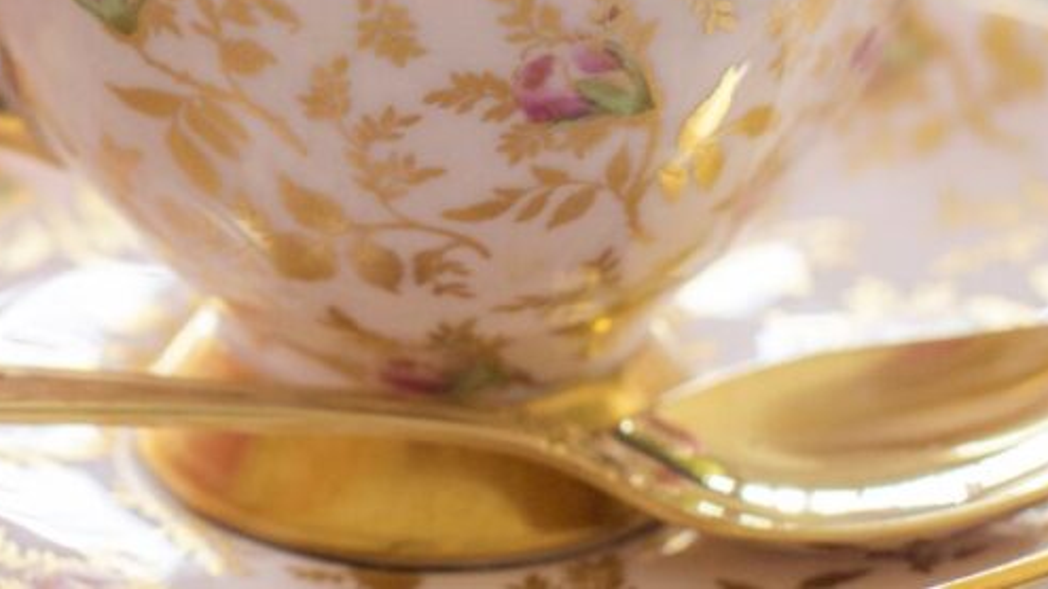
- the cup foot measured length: 1.5 in
